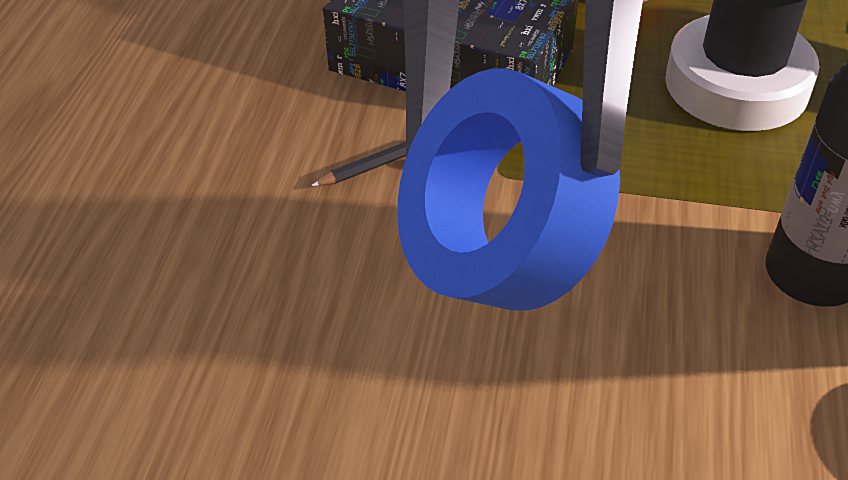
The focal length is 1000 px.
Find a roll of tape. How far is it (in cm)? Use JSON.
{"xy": [544, 214], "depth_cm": 20.4}
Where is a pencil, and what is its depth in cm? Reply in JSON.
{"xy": [363, 165], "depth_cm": 68.8}
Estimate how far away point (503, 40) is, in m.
0.700
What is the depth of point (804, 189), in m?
0.568
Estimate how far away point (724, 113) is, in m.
0.708
